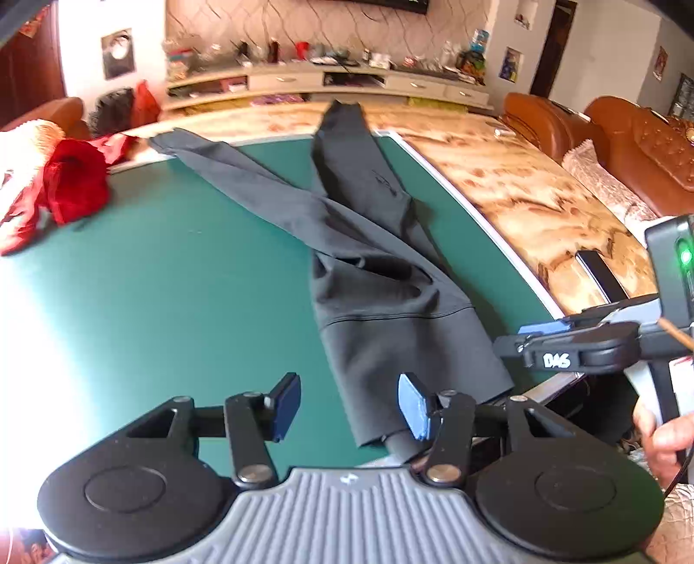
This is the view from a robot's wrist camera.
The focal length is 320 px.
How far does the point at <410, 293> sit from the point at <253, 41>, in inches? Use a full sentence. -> distance from the point at <253, 41> to the point at <410, 293> is roughly 87 in
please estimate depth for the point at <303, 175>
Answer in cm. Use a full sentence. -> The camera sees the point at <303, 175> at a depth of 47 cm.
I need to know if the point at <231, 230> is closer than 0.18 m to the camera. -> Nope.
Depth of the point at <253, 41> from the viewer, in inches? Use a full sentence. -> The camera sees the point at <253, 41> at a depth of 60 in.
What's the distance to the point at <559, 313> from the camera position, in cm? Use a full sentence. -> The point at <559, 313> appears at a camera distance of 35 cm.
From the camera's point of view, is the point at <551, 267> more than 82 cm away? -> Nope.
